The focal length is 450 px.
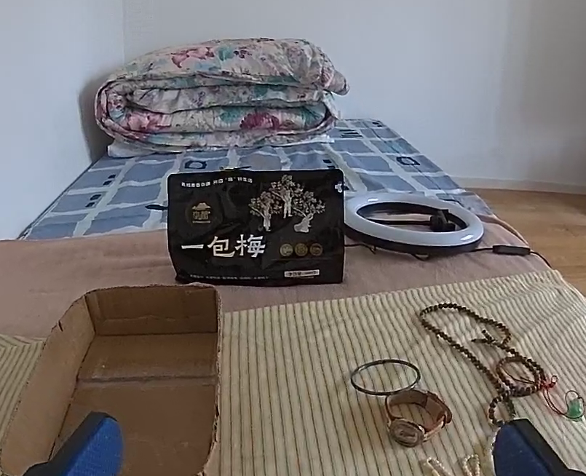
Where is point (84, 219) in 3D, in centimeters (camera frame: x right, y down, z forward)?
(-42.8, -4.7, 85.7)

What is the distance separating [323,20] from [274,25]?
7.52 inches

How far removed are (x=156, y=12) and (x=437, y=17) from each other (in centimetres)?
112.0

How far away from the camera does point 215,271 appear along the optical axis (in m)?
0.598

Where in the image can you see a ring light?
(415, 219)

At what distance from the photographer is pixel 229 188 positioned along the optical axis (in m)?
0.585

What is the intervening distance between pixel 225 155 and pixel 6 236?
65.5cm

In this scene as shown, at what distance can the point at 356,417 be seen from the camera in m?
0.388

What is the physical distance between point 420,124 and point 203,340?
5.321 feet

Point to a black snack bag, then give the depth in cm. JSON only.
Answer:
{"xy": [256, 230], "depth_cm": 59.2}

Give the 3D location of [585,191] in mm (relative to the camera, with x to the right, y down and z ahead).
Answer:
(1546, -291, 2021)

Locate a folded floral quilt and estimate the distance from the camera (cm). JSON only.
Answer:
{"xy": [218, 95], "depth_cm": 126.2}

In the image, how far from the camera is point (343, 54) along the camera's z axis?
66.82 inches

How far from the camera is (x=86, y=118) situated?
4.059ft

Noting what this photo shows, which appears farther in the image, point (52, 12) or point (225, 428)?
point (52, 12)

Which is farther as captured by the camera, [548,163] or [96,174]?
[548,163]

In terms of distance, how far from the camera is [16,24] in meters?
0.757

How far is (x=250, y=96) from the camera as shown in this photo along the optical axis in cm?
127.2

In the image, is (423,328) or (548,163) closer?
(423,328)

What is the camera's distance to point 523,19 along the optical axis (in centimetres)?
164.9
